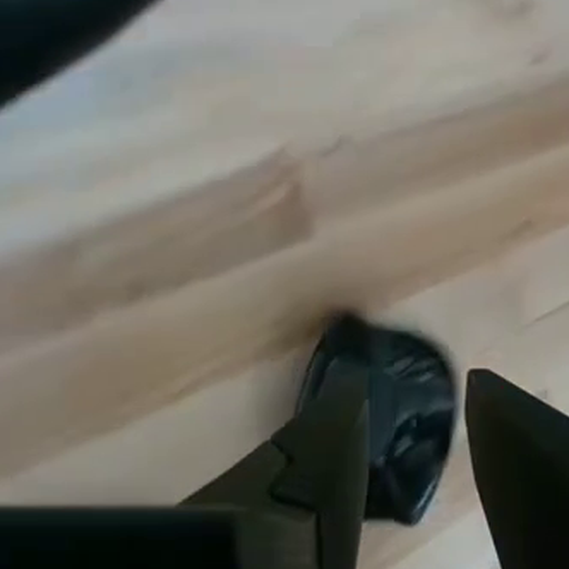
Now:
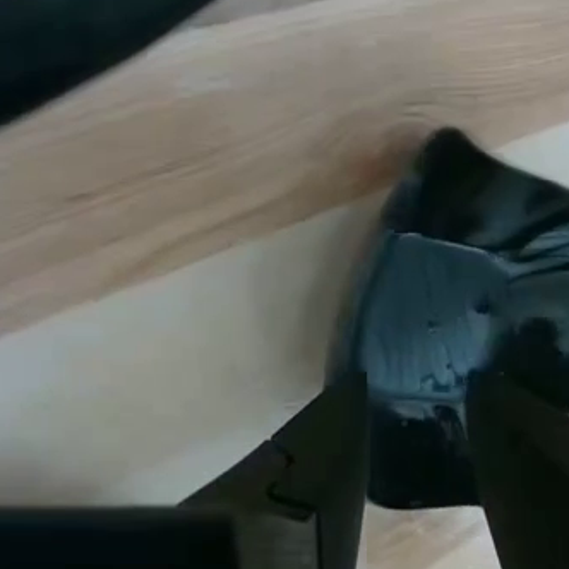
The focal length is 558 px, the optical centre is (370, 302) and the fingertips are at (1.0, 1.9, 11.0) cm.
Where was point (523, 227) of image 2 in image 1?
[392, 357]
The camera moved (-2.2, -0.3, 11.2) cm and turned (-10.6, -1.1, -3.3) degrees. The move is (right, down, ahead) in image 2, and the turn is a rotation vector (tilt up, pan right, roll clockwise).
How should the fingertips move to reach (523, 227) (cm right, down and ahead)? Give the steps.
In image 1: (392, 357)
Lens distortion: small
Without the rotation = (392, 357) rotated by (10.6, 1.1, 3.3) degrees = (403, 255)
Parallax in x = 403 − 523 = -120 px
Pixels from centre = 403 − 370 = 33 px
Depth = (focal length × move right − pixels from centre × move ahead) / parallax = (558 × (-2.2) − 33 × 11.2) / (-120) = (-1227.6 − 369.6) / (-120) = -1597.2 / (-120) = 13.3 cm
Right of the camera = (x − centre x) × depth / focal length = (523 − 370) × 13.3 / 558 = 3.6 cm
Down from the camera = (y − centre y) × depth / focal length = (227 − 302) × 13.3 / 558 = -1.8 cm
Offset = (right, down, depth) − fingertips = (3.6, -1.8, 13.3) − (1.0, 1.9, 11.0) = (2.6, -3.7, 2.3) cm
Between the fingers? no
